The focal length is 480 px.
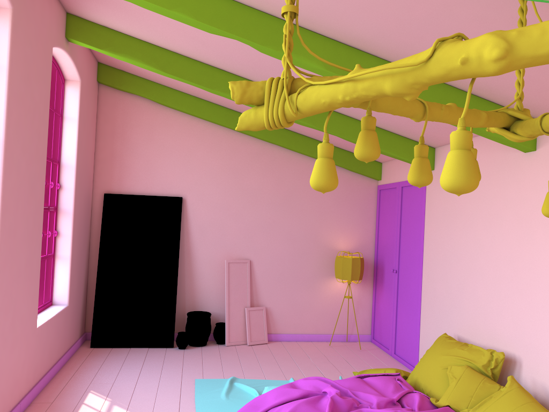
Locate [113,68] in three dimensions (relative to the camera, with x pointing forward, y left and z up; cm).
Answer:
(706, 238, 212)

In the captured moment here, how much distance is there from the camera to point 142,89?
7128mm

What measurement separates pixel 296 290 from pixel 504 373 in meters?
3.63

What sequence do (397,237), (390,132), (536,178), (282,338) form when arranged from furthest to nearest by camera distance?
1. (282,338)
2. (397,237)
3. (390,132)
4. (536,178)

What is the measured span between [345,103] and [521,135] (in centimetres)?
116

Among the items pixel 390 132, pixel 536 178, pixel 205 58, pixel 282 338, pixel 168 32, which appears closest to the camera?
pixel 536 178

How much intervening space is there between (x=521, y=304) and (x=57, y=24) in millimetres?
5367

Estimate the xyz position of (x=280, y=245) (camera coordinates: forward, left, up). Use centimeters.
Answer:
(759, -10, -54)

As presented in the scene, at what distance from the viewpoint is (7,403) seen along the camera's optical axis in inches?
163

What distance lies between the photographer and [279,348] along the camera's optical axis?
23.4 ft

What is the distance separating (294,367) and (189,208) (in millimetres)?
2846

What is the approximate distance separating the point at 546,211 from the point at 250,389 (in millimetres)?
4024

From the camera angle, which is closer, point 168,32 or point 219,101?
point 168,32

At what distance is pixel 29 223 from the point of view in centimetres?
448

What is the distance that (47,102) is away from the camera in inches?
189

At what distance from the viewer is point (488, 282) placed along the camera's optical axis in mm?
4811

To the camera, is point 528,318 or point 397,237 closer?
point 528,318

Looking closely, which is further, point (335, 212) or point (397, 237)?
point (335, 212)

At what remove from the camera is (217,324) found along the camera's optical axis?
7321mm

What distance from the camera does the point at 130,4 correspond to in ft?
14.9

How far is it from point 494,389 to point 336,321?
3778 mm

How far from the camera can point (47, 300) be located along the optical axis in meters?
5.92

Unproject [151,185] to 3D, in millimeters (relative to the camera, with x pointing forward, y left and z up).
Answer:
(7266, 1880, 391)
